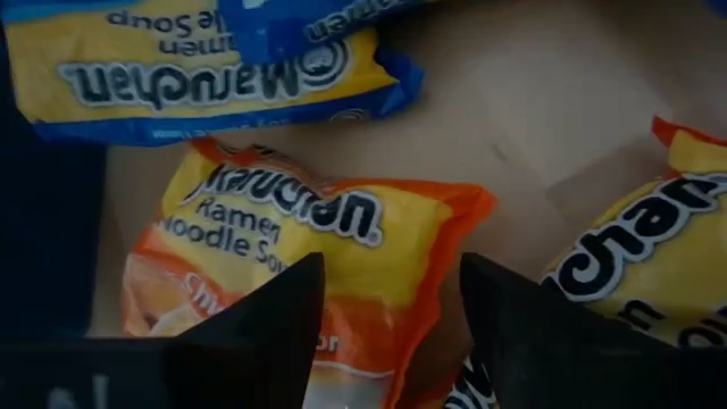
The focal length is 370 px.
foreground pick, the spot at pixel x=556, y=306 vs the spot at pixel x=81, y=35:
the spot at pixel x=556, y=306
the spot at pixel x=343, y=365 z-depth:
3.9 inches
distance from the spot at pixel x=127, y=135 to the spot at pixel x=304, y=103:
2.6 inches
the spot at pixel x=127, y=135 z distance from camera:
5.1 inches
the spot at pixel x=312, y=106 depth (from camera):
4.8 inches
